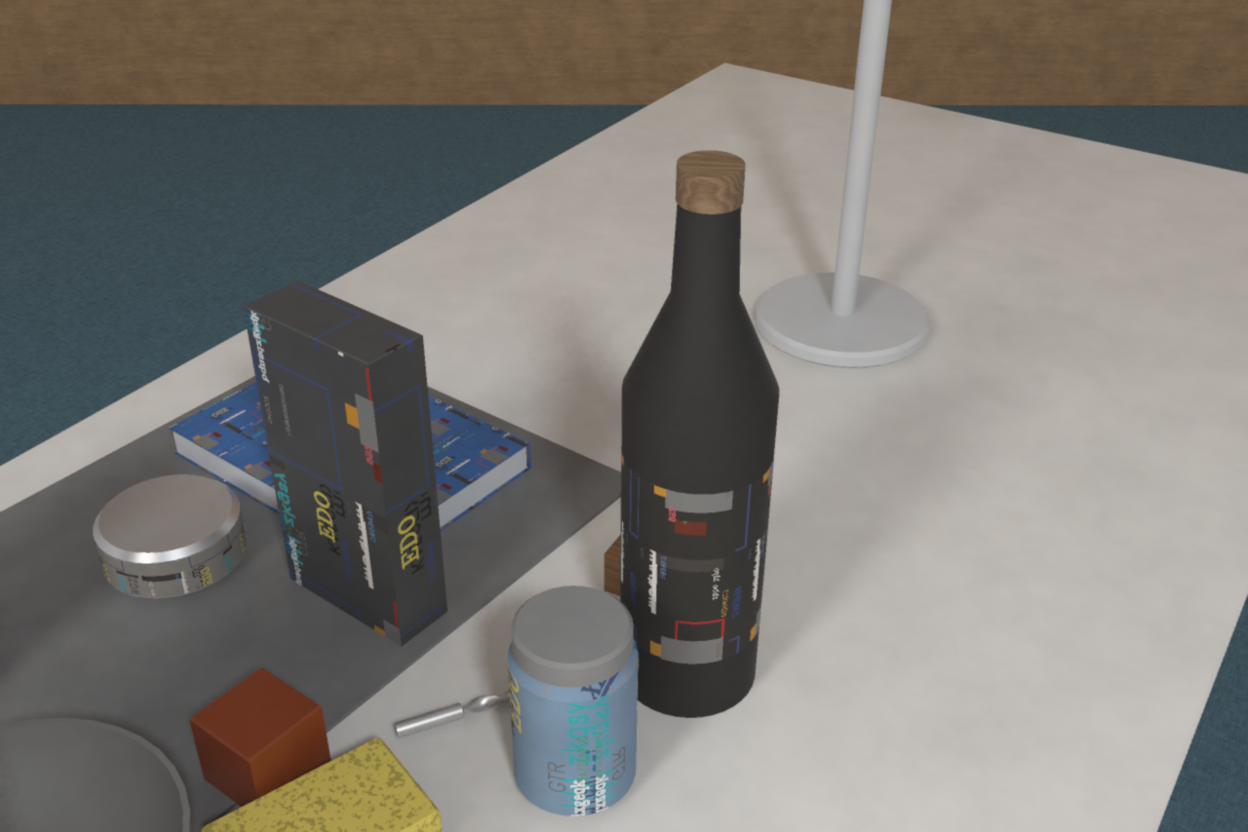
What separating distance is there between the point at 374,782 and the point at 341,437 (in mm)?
175

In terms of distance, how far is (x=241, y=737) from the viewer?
0.63m

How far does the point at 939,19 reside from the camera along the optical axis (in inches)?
133.41

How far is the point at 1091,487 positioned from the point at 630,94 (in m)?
2.77

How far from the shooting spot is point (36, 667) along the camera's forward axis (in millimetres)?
730

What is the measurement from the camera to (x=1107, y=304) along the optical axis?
1095 millimetres

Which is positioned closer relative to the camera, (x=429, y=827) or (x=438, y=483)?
(x=429, y=827)

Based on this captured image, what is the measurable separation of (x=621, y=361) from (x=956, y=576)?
0.32 metres

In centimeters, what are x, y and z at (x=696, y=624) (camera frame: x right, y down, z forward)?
(3.7, 10.6, 66.9)

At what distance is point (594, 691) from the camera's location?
1.980 ft

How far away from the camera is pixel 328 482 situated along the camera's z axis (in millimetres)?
715

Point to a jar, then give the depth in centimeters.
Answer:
[573, 699], 60.1 centimeters

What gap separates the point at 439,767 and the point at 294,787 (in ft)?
0.25

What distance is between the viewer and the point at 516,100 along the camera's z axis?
3.49 meters

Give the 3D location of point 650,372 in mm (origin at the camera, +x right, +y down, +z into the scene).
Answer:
(12, -20, 611)

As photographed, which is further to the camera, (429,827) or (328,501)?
(328,501)

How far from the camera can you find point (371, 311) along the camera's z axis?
1.08m

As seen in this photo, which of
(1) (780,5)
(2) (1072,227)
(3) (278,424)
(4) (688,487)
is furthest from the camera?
(1) (780,5)
